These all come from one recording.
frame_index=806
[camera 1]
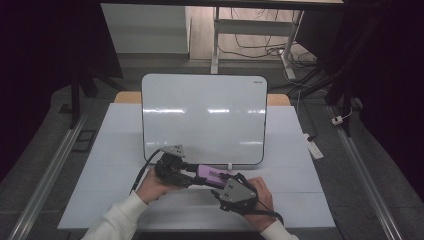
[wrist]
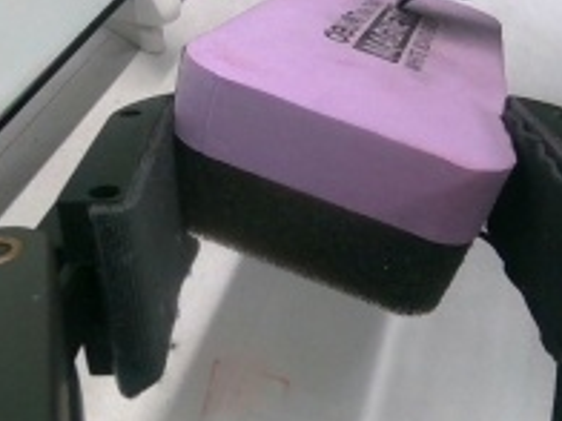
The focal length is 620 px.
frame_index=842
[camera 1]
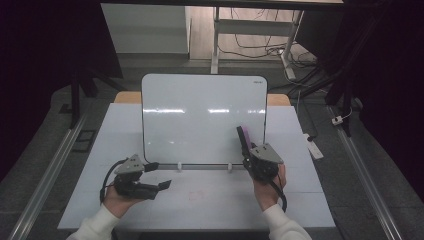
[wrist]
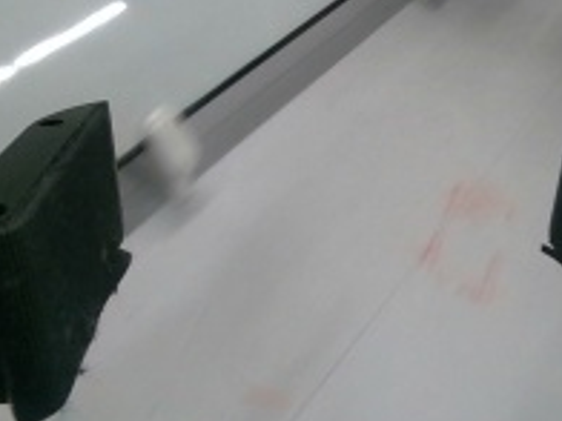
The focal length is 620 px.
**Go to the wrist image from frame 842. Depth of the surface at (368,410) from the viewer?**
18.5 cm

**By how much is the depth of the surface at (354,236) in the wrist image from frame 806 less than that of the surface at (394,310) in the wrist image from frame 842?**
11.0 cm

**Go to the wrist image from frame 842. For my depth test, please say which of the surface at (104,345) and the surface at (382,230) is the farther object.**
the surface at (382,230)

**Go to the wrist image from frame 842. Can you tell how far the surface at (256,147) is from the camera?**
23.8 cm

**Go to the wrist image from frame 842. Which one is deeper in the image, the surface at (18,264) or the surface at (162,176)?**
the surface at (162,176)

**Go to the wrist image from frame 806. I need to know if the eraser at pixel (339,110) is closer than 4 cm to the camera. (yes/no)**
no

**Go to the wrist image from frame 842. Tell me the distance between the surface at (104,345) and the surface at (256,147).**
9.3 cm

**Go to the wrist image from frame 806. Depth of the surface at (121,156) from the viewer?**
8.8 cm

